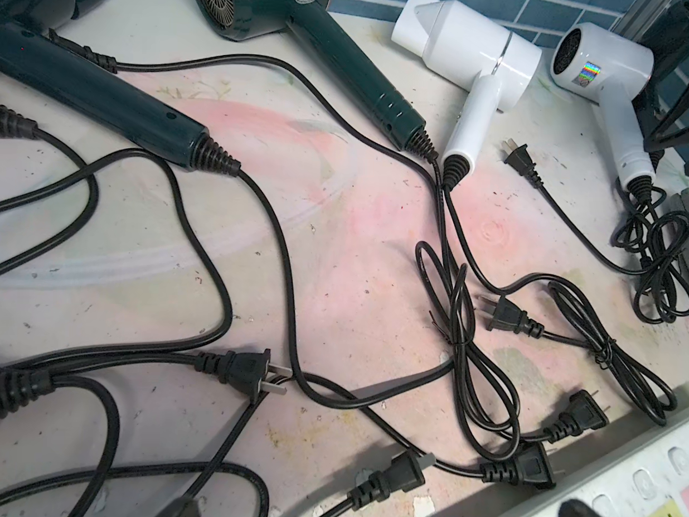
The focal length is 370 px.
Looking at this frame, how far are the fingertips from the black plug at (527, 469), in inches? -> 7.1
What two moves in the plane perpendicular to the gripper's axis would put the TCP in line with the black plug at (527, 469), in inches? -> 3.7 to the right, then 4.5 down
